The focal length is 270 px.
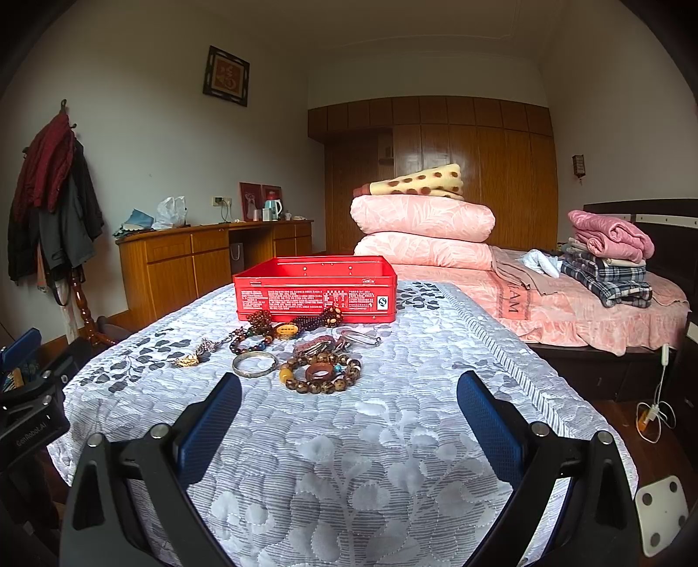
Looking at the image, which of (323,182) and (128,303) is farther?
(323,182)

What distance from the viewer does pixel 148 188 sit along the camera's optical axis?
5.105ft

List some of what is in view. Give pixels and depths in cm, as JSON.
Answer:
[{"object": "red tin", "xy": [315, 284], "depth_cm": 37.4}]

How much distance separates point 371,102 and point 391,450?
13.994ft

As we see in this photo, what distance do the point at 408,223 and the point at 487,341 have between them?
0.891m

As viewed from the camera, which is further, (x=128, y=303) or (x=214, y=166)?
(x=214, y=166)

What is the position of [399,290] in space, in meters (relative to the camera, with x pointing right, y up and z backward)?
(0.105, 0.014, -0.555)

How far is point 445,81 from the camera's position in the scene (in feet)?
8.933

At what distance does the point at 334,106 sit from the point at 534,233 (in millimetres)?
3484

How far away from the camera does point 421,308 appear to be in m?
0.449

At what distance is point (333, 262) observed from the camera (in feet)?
1.943

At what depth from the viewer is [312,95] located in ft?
11.265

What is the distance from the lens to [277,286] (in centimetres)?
37.7

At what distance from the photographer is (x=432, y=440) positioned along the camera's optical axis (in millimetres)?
158

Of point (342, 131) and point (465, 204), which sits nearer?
point (465, 204)

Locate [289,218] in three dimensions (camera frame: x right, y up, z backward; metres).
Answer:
(-0.676, 0.884, -2.863)

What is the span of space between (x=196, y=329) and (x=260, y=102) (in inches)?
133.61

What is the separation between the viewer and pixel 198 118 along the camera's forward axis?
1.818 meters
